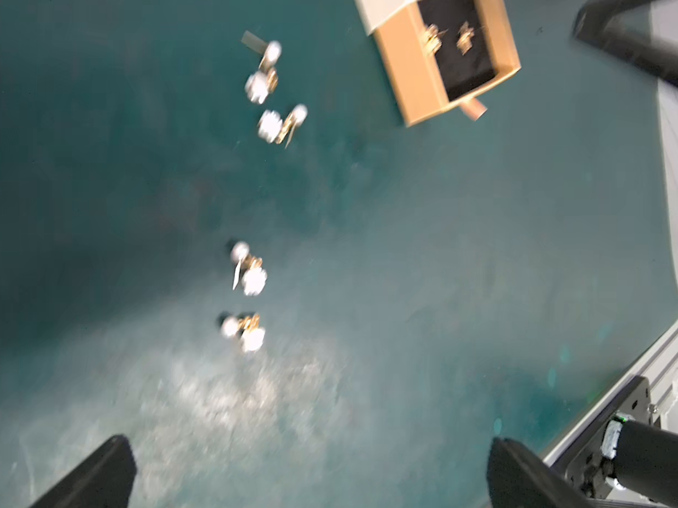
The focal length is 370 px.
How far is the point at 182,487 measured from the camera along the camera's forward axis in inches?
6.40

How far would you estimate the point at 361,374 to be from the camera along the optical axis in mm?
222

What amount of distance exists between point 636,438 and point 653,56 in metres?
0.341

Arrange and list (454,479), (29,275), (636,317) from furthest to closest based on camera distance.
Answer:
(636,317) > (454,479) > (29,275)

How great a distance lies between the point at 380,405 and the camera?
0.230 meters

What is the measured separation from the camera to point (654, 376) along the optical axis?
47.5cm

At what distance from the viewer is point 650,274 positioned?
48.0 cm

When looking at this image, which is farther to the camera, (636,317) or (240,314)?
(636,317)

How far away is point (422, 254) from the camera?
252mm

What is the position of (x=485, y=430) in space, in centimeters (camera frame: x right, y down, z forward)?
(11.1, 12.7, 28.9)

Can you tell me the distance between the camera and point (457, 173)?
273 millimetres

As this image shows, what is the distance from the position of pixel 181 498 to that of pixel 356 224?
157mm

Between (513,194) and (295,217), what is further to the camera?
(513,194)

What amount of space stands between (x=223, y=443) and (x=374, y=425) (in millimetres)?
95

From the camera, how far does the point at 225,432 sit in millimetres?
174

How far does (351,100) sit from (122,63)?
0.121 m

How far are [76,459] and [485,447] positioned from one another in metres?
0.269

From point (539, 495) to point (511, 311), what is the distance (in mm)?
251

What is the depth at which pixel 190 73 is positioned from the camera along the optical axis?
0.547ft

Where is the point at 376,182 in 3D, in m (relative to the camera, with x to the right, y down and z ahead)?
(0.022, -0.041, 0.230)

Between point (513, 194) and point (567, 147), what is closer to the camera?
point (513, 194)

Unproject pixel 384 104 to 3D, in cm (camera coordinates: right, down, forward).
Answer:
(2.8, -8.8, 23.4)

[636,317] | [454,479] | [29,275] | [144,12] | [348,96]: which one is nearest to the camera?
[29,275]
